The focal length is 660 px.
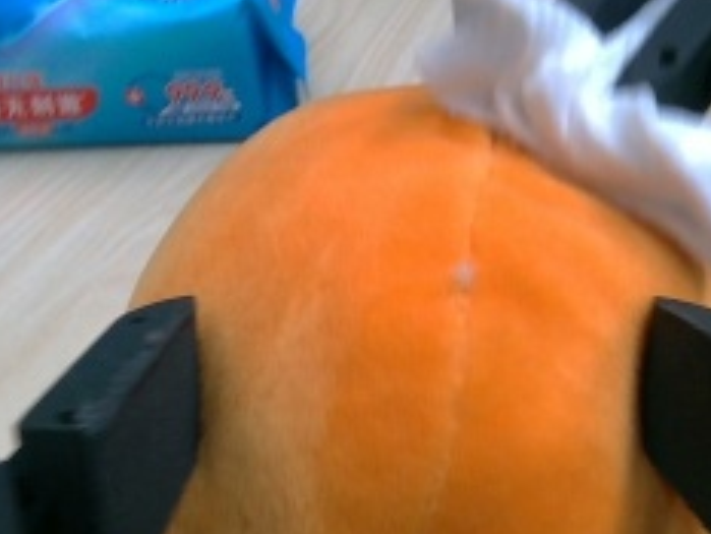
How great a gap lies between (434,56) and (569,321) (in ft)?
0.14

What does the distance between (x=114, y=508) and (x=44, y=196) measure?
217 millimetres

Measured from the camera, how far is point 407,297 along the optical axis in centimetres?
8.1

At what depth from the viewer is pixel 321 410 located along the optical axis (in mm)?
80

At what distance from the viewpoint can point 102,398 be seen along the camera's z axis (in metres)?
0.07

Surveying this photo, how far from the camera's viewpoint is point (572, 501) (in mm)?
78

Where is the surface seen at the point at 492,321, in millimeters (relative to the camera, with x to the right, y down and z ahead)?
(17, 7, 80)

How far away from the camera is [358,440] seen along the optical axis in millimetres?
78

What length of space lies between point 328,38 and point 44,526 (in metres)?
0.34

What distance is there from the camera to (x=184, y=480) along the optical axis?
8.3 centimetres

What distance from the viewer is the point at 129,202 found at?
0.828 ft

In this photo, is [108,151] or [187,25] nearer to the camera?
[187,25]

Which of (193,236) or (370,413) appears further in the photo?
(193,236)

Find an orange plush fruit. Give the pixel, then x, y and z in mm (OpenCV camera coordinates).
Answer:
(450, 389), at (11, 14, 78)

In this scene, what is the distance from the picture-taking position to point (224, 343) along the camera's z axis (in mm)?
89

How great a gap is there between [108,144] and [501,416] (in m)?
0.24

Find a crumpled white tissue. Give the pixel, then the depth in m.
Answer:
(584, 114), 0.102 m

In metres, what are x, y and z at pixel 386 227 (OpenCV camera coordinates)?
(0.004, -0.005, 0.087)

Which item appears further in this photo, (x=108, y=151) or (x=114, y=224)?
(x=108, y=151)
